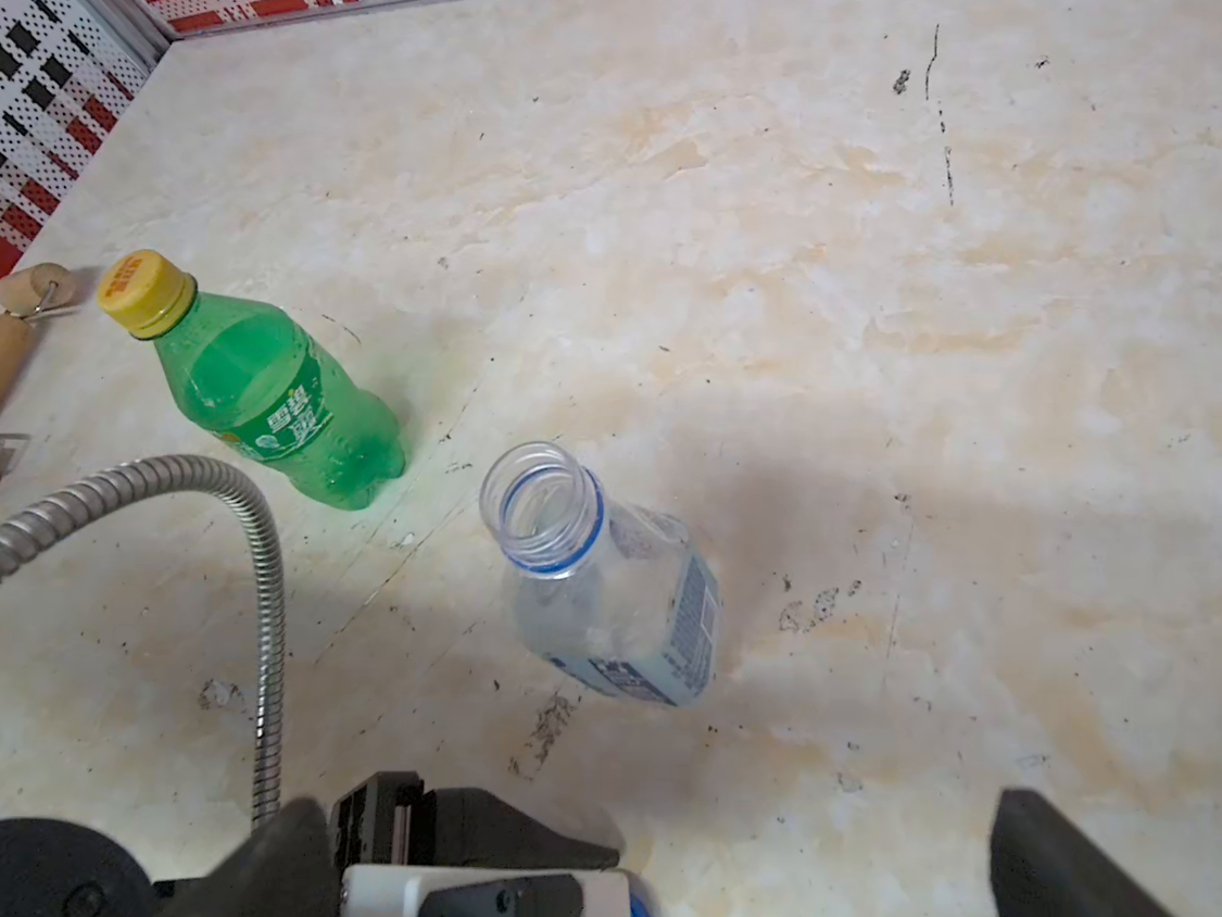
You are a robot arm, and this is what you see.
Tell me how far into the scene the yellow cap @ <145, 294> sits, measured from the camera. It's about 28.6 centimetres away.
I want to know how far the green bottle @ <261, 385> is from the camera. Somewhere near 32.6 centimetres.
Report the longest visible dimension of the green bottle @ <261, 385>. Approximately 16.0 centimetres.
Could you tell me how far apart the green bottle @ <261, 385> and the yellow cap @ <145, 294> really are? About 5.6 centimetres apart.
